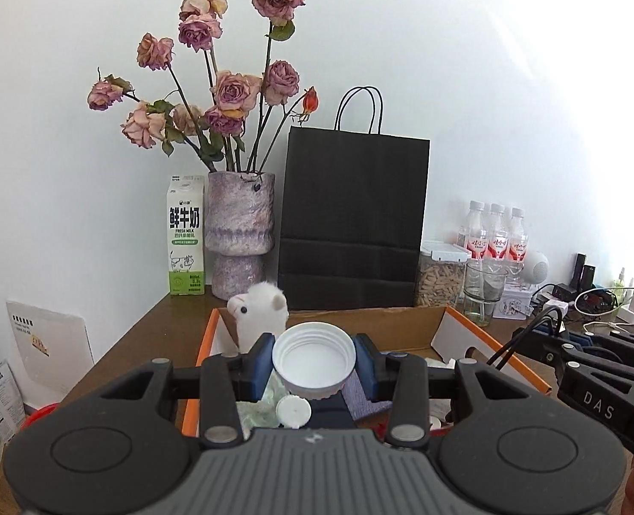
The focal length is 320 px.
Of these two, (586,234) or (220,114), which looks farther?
(586,234)

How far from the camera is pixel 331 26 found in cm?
55.5

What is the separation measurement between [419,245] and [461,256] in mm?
95

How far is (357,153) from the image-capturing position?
1.760ft

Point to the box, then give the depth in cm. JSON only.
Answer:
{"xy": [403, 323], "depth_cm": 43.1}

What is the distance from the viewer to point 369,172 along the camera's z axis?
0.54 meters

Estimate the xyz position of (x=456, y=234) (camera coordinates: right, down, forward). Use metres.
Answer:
(0.314, -0.053, 0.671)

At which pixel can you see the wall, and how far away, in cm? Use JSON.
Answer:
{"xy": [489, 83], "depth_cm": 58.5}

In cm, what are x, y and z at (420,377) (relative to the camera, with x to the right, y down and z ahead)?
(3.0, 3.5, 8.5)

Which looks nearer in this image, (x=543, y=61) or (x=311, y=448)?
(x=311, y=448)

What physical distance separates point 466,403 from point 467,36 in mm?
805

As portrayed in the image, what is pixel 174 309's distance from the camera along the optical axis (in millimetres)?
526

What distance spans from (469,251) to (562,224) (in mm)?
363

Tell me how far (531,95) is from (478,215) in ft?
1.21

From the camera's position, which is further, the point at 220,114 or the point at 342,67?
the point at 342,67

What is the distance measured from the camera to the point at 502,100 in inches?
23.42

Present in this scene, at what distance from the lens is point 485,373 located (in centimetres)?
8.4

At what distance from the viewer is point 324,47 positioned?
22.39 inches

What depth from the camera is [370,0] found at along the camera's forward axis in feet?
1.76
